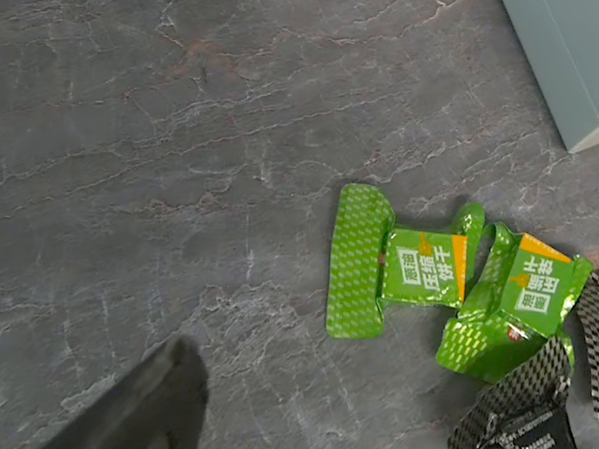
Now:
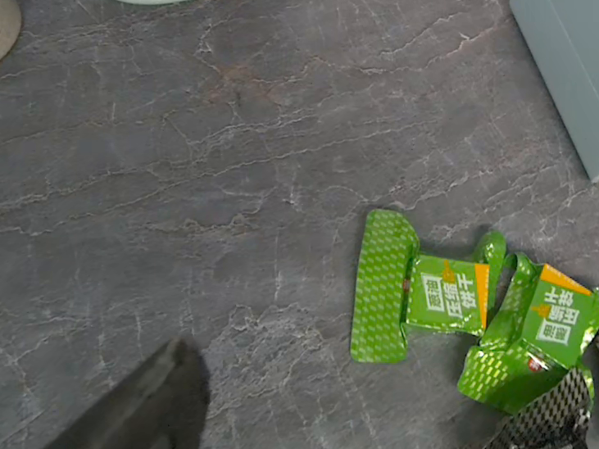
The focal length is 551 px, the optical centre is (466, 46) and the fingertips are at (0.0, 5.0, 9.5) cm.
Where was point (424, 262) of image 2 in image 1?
[400, 235]
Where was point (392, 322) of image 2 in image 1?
[367, 297]
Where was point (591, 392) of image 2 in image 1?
[571, 359]
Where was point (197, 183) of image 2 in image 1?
[162, 162]
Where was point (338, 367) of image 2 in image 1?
[314, 343]
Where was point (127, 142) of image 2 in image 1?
[87, 123]
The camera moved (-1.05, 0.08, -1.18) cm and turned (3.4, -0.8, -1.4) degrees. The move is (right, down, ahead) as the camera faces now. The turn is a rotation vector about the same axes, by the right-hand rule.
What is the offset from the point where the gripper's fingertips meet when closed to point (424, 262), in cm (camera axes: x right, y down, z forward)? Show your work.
Same point in image 1: (400, 235)
Lens distortion: small
With the camera's turn undone = (400, 235) rotated by (-3.4, 0.8, 1.4) degrees = (401, 270)
Parallax in x = 401 - 424 = -23 px
Pixels from centre = 401 - 466 = -65 px
Depth = (focal length × move right - pixels from centre × move ahead) / parallax = (551 × (-1.05) - (-65) × (-1.18)) / (-23) = (-578.55 - 76.7) / (-23) = -655.25 / (-23) = 28.5 cm
Right of the camera ≈ -2.2 cm
Down from the camera ≈ 10.5 cm
Offset = (right, down, depth) - fingertips = (-2.2, 10.5, 28.5) - (0.0, 5.0, 9.5) = (-2.2, 5.5, 19.0) cm
Between the fingers? no
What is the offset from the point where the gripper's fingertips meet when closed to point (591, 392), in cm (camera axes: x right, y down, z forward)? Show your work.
Same point in image 1: (571, 359)
Lens distortion: small
With the camera's turn undone = (571, 359) rotated by (-3.4, 0.8, 1.4) degrees = (575, 407)
Parallax in x = 575 - 591 = -16 px
Pixels from centre = 575 - 466 = 109 px
Depth = (focal length × move right - pixels from centre × move ahead) / parallax = (551 × (-1.05) - 109 × (-1.18)) / (-16) = (-578.55 - (-128.62)) / (-16) = -449.93 / (-16) = 28.1 cm
Right of the camera ≈ 6.4 cm
Down from the camera ≈ 16.6 cm
Offset = (right, down, depth) - fingertips = (6.4, 16.6, 28.1) - (0.0, 5.0, 9.5) = (6.4, 11.6, 18.6) cm
Between the fingers? no
